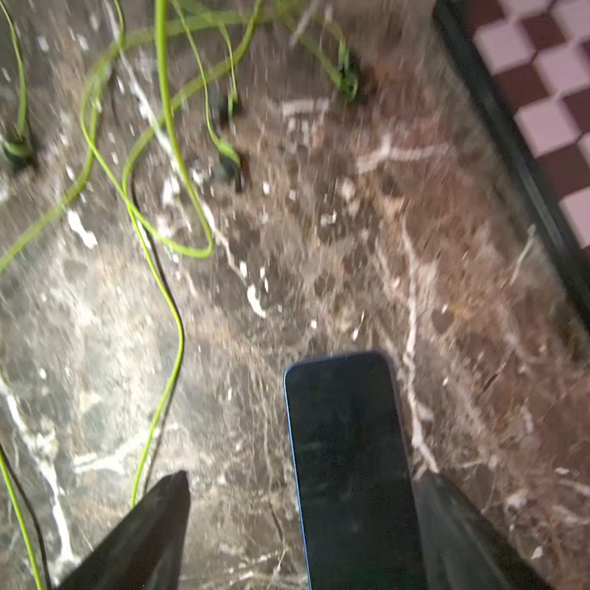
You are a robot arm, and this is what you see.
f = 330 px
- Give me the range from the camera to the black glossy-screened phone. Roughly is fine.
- 21 centimetres
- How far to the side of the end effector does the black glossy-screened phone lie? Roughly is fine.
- 3 centimetres right
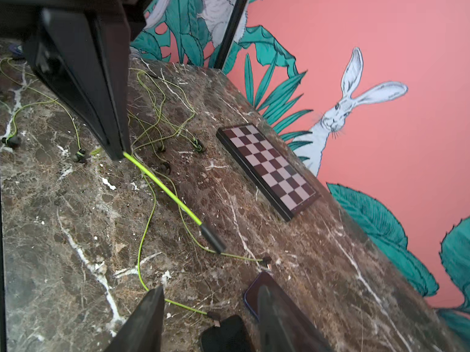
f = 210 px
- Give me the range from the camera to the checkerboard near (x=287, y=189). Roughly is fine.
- 49 centimetres
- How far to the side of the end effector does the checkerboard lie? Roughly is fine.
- 19 centimetres right
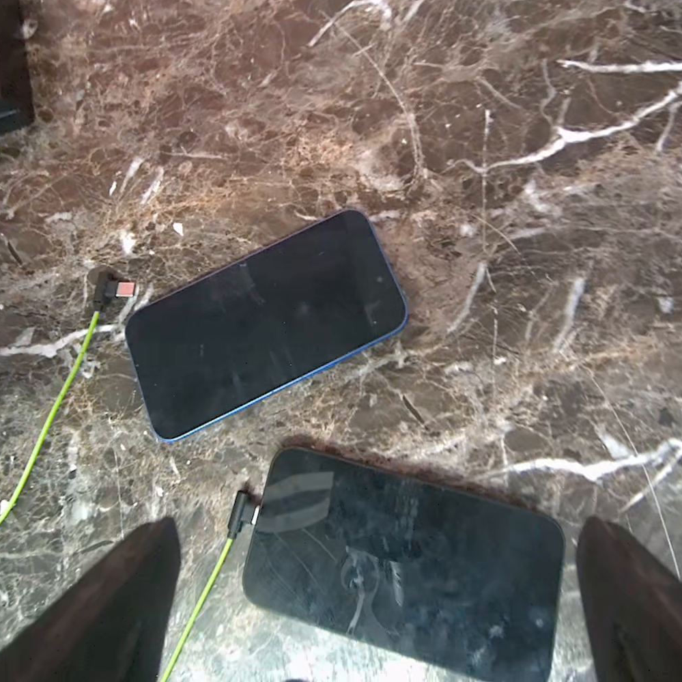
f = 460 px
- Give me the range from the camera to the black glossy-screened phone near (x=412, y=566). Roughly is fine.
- 22 centimetres
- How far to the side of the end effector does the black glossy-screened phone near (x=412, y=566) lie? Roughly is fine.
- 2 centimetres right
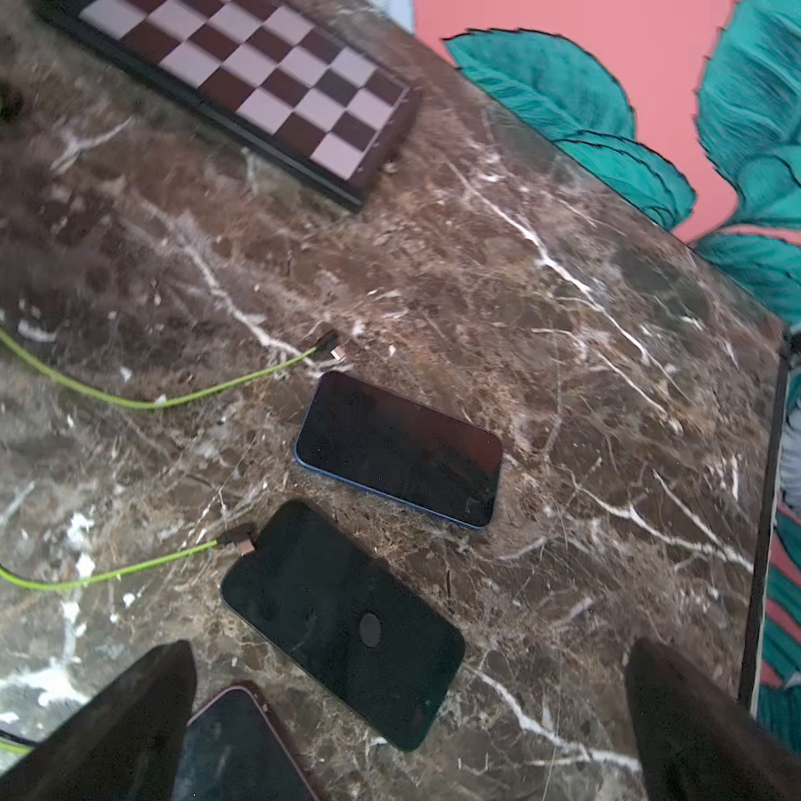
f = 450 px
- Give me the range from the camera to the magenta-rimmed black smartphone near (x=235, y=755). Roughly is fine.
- 24 centimetres
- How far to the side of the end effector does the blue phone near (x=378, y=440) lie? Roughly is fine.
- 2 centimetres left
